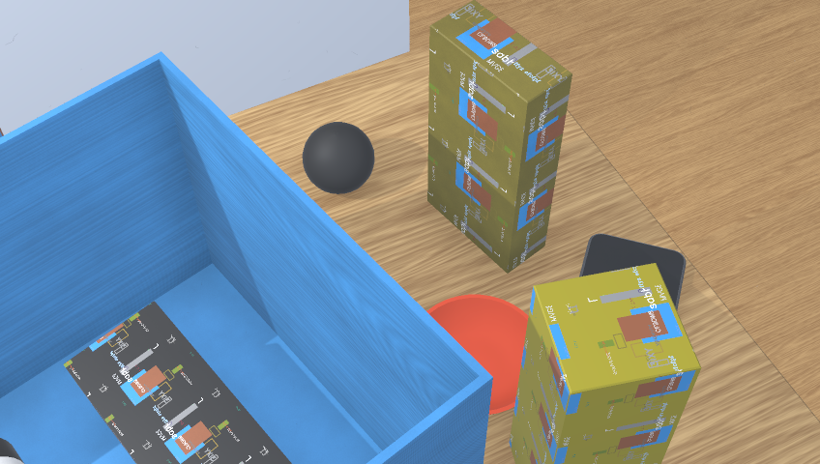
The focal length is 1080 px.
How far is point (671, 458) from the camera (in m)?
0.74
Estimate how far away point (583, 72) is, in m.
2.09
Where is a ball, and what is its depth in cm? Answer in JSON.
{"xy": [338, 158], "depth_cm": 83.8}
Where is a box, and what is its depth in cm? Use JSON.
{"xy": [493, 132], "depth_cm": 73.4}
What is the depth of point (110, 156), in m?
0.69
